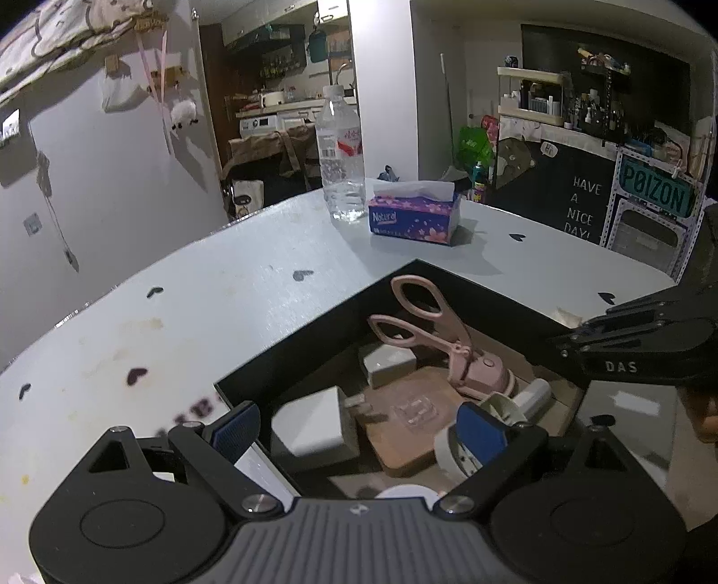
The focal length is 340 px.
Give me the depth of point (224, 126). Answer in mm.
Its depth is about 2532 mm.
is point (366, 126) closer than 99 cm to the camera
No.
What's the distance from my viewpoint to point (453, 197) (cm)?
About 43.7 cm.
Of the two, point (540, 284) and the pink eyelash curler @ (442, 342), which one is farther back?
Point (540, 284) is the farther one.
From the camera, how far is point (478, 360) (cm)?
It's roughly 23.9 cm from the lens.
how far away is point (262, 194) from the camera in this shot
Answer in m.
Roughly 1.026 m from the viewpoint.
